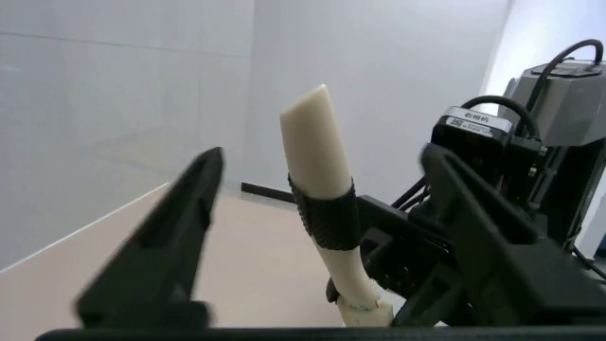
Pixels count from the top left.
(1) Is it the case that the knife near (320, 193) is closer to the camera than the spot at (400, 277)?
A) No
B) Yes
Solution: B
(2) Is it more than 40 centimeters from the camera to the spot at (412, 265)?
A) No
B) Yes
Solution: A
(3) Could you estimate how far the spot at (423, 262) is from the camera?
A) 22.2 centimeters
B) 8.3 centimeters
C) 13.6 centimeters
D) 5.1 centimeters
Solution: A
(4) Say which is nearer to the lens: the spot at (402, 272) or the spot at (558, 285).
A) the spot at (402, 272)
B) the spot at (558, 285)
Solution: B
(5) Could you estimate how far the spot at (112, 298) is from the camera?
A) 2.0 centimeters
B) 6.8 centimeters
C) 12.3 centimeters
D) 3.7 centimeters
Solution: B
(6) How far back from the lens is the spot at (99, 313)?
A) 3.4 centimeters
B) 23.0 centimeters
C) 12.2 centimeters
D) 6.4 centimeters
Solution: D
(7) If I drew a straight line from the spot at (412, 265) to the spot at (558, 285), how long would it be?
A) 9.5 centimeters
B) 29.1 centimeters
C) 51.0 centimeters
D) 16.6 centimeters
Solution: D
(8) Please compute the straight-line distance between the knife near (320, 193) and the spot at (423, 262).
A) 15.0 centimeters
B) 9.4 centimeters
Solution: A
